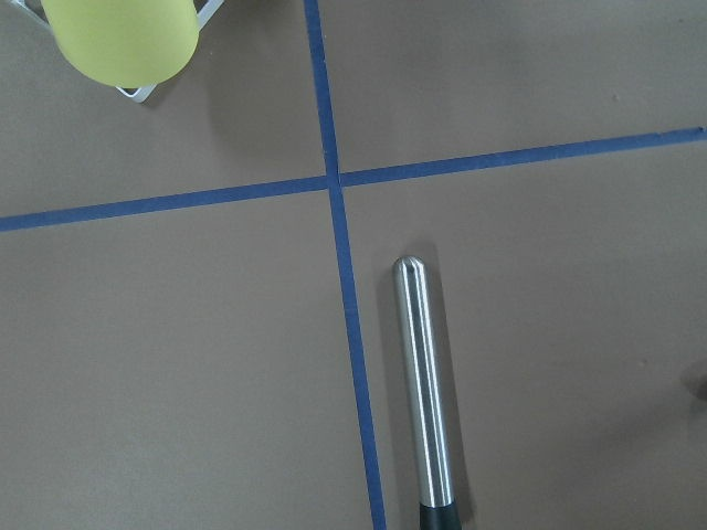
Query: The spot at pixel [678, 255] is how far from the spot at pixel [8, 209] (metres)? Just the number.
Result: 0.481
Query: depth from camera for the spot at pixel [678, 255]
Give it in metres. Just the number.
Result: 0.369
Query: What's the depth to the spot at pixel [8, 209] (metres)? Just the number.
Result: 0.364
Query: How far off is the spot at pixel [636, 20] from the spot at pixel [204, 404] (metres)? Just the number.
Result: 0.413
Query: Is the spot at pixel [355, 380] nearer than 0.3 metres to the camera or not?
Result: no
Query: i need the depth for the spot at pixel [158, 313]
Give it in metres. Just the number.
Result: 0.368
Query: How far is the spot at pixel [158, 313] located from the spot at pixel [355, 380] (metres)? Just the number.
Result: 0.149
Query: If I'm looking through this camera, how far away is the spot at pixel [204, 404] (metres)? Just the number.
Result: 0.371
